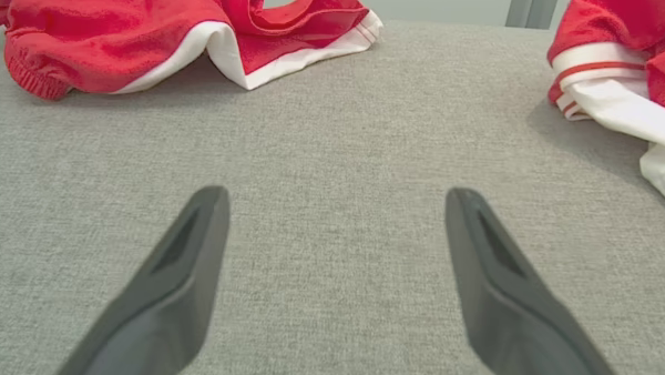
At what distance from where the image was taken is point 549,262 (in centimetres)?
24.1

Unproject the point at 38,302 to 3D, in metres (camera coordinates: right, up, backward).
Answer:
(-0.118, -0.046, -0.215)

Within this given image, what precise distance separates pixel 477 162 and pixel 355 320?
0.123 metres

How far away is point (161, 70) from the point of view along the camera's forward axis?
0.994 ft

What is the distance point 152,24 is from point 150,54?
0.021 metres

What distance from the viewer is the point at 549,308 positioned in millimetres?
77

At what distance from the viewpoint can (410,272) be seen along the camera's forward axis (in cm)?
23.4

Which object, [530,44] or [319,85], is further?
[530,44]

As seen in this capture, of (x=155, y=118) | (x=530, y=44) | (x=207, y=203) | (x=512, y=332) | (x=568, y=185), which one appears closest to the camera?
(x=512, y=332)

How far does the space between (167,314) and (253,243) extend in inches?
6.45

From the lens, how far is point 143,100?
32.9 centimetres

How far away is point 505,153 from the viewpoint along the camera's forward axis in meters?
0.301

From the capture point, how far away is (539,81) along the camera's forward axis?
1.222 feet

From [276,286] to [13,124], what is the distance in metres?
0.198

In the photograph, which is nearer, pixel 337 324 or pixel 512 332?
pixel 512 332

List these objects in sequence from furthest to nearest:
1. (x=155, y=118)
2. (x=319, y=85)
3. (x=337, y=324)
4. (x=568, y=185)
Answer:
(x=319, y=85), (x=155, y=118), (x=568, y=185), (x=337, y=324)

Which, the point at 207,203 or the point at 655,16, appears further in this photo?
the point at 655,16

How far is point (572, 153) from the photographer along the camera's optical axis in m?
0.304

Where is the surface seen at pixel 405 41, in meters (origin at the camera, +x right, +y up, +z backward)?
(0.058, 0.117, -0.429)

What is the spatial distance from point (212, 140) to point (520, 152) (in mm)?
171

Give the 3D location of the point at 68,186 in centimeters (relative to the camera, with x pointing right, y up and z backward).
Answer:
(-13.1, 0.0, -26.5)

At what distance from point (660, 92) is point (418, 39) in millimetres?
191

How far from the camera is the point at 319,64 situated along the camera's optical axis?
0.376 m
